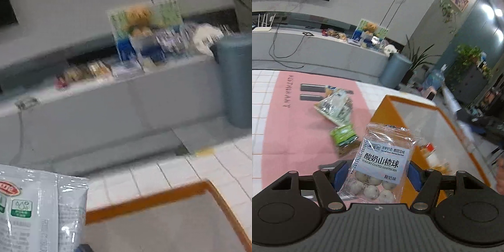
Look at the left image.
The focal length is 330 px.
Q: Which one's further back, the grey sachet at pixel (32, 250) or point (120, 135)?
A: point (120, 135)
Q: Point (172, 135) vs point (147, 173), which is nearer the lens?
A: point (147, 173)
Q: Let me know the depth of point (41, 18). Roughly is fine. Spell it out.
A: one hundred fifty-three centimetres
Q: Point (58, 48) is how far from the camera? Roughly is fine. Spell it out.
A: one hundred sixty centimetres
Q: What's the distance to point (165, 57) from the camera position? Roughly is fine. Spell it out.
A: one hundred fifty-four centimetres
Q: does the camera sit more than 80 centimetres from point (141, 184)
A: no
